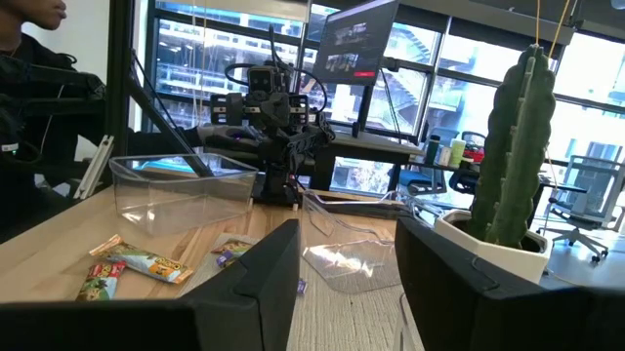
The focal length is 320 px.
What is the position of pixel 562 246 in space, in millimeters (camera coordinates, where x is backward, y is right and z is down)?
(-3477, 2710, 765)

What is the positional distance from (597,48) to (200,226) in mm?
4874

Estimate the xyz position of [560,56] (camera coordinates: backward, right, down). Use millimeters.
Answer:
(-3637, 2813, -1397)

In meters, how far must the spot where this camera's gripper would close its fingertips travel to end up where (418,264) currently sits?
0.031

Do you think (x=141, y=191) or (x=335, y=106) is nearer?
(x=141, y=191)

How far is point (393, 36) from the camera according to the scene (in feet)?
11.605

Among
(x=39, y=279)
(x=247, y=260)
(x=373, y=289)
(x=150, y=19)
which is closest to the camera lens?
(x=247, y=260)

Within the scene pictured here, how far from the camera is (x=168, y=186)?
1.695 ft

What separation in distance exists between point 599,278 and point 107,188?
3.761 m

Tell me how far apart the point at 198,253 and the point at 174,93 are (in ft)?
11.658

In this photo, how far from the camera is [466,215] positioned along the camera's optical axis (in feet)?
1.538

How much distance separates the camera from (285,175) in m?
0.767

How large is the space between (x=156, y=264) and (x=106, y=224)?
17.4 centimetres

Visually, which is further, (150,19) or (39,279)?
(150,19)

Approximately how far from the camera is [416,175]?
343.3cm

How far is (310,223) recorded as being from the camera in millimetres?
684

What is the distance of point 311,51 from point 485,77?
2045 millimetres

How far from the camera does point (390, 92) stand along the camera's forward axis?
3.626 meters

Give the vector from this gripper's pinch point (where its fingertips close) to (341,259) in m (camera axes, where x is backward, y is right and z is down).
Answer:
(-0.440, 0.033, 0.124)

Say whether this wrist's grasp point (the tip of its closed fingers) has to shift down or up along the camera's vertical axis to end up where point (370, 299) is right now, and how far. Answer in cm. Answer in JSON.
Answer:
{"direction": "down", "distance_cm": 15.6}

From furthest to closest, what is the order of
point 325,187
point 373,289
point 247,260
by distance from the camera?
point 325,187
point 373,289
point 247,260

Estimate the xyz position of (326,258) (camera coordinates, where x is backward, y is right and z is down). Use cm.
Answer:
(-54.3, 1.8, 14.0)

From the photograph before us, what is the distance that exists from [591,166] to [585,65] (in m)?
1.175

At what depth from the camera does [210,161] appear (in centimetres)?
76.7

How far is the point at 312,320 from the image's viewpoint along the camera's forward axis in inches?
15.29

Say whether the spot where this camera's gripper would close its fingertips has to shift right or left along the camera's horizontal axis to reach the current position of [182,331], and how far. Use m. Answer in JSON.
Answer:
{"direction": "left", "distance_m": 0.027}

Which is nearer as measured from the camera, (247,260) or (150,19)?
(247,260)
